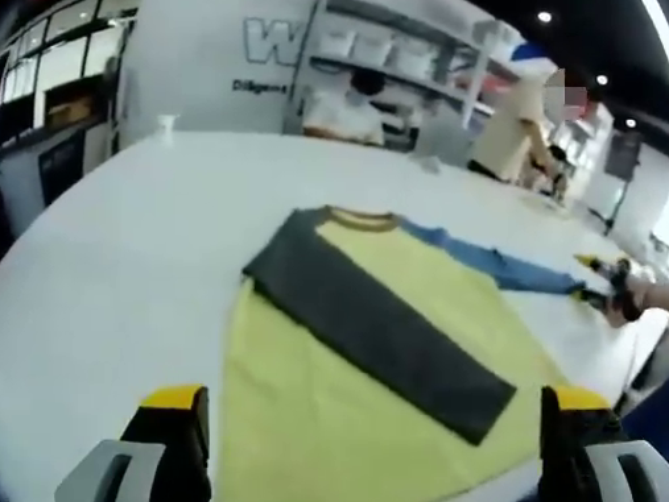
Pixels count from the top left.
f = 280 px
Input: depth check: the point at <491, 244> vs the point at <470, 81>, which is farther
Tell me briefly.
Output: the point at <470, 81>
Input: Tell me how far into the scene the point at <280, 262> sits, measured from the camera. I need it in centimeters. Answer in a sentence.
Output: It's about 32.4 cm away.
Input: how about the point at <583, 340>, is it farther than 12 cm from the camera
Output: Yep
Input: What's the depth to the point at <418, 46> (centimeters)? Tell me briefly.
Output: Roughly 235.5 cm.
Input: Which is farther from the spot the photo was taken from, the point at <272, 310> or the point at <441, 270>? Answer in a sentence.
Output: The point at <441, 270> is the more distant one.
